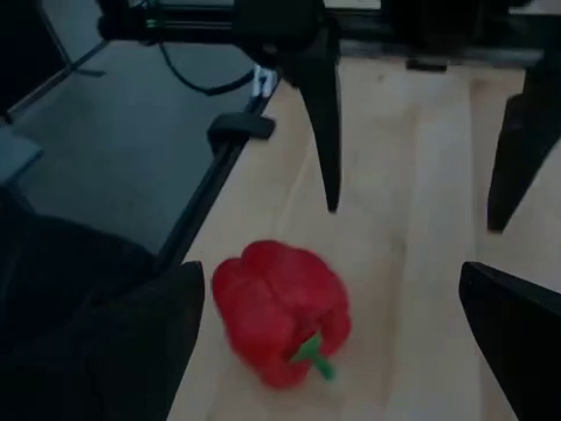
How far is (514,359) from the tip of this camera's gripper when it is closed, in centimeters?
4.8

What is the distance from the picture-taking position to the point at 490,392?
188 millimetres

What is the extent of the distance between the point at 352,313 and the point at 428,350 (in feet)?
0.152

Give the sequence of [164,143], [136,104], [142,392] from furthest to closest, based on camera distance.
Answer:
[136,104] → [164,143] → [142,392]

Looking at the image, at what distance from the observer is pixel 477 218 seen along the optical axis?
26.2cm

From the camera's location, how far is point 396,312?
223 millimetres

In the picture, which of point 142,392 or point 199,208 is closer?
point 142,392

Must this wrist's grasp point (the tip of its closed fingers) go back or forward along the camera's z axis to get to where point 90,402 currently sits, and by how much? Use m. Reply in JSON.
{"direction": "back", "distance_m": 0.048}

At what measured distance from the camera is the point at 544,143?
16.5 centimetres

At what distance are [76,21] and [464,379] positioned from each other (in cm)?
264.2

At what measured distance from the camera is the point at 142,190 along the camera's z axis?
1.512 m

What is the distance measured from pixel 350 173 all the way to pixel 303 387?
0.168 m

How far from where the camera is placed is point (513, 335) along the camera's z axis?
83 mm

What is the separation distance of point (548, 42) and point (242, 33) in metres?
0.136

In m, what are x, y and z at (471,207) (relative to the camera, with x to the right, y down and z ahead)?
(0.139, -0.002, 0.269)

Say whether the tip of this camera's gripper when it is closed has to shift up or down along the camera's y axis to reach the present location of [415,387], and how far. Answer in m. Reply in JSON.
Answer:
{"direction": "down", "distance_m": 0.074}

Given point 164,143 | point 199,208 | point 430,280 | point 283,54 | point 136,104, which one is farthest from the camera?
point 136,104

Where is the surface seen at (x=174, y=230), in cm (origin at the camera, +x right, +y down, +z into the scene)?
(-7.8, 1.5, 28.6)

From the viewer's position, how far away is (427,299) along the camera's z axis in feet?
0.740

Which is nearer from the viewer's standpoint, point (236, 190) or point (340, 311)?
point (340, 311)

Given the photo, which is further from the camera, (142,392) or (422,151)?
(422,151)

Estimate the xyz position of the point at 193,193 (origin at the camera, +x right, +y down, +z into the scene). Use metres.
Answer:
(-0.070, -0.014, 0.310)

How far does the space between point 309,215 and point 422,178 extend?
0.096 meters

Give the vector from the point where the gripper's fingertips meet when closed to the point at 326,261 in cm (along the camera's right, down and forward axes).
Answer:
(1.5, 1.5, 14.4)

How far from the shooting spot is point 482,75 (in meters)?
0.379

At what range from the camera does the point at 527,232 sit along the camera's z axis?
9.81 inches

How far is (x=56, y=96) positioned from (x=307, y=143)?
2174 millimetres
